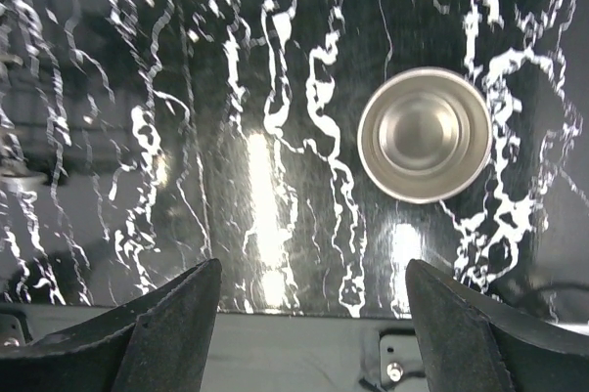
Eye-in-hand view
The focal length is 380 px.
A gripper sweeps horizontally across the image from the right edge to the left edge. Which does it pass first, the black strip at [294, 362] or the shiny metal cup at [424, 134]?
Answer: The shiny metal cup
Would the shiny metal cup at [424, 134] sit on the right once the photo is rotated through 180 degrees?
Answer: No
With y measured downward from the top of the image, whose center has the lower y number, the shiny metal cup at [424, 134] or the black strip at [294, 362]?
Answer: The shiny metal cup
